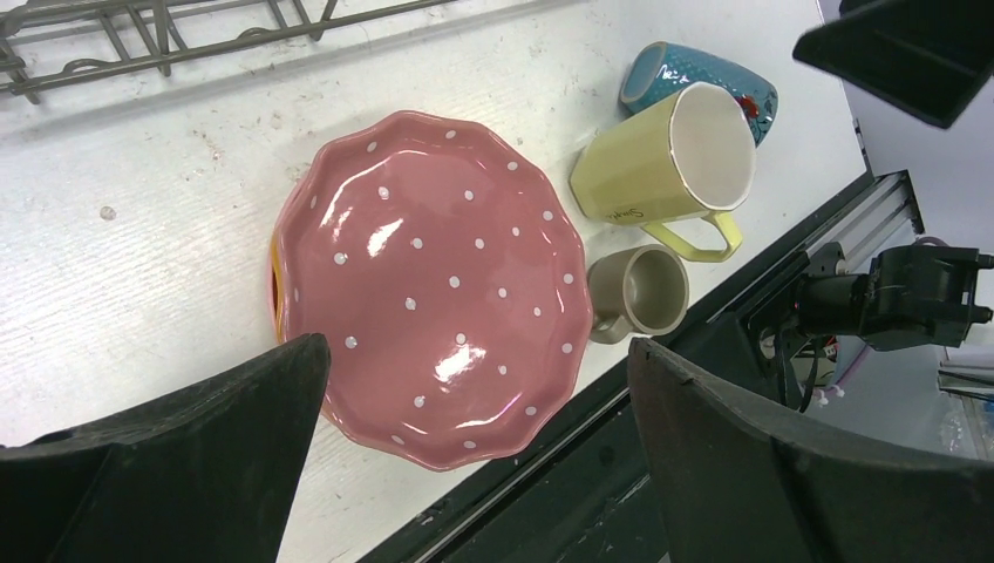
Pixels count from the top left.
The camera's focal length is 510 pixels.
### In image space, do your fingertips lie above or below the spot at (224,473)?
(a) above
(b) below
a

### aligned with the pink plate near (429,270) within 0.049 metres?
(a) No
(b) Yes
a

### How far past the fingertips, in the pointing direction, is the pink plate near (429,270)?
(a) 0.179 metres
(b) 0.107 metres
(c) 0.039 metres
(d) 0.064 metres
b

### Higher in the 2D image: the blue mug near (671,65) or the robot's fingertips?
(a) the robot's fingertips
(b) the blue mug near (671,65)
b

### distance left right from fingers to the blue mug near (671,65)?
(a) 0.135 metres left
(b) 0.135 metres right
b

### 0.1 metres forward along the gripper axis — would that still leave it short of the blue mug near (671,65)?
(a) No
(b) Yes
b

